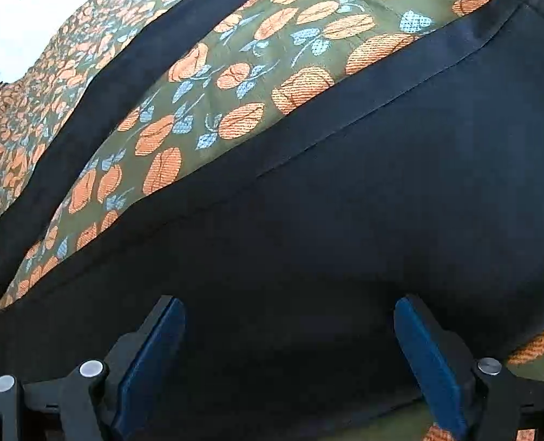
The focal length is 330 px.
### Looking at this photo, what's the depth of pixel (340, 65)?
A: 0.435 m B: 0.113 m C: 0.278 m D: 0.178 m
D

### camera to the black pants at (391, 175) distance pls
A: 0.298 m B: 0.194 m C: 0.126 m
C

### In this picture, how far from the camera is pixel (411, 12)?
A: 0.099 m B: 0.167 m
B

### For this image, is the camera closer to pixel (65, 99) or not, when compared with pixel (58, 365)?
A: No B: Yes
A

